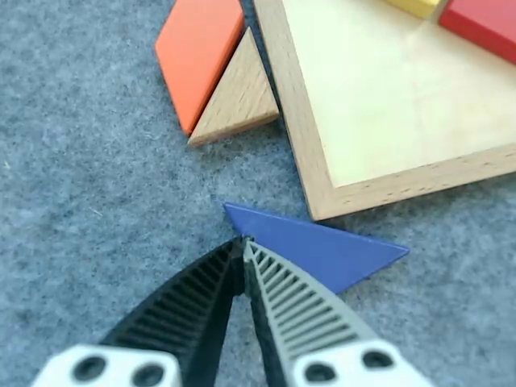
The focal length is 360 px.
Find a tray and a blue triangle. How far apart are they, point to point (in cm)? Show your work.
Tray: at (300, 121), depth ≈ 12.6 cm
Blue triangle: at (322, 246), depth ≈ 12.1 cm
Gap across the image ≈ 4.3 cm
Depth gap = 12.6 - 12.1 = 0.5 cm
Distance = √(gap across the image² + depth gap²) = √(4.3² + 0.5²) = 4.3 cm
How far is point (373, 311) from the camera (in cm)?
12.8
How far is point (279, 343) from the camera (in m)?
0.081
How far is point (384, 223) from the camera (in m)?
0.130
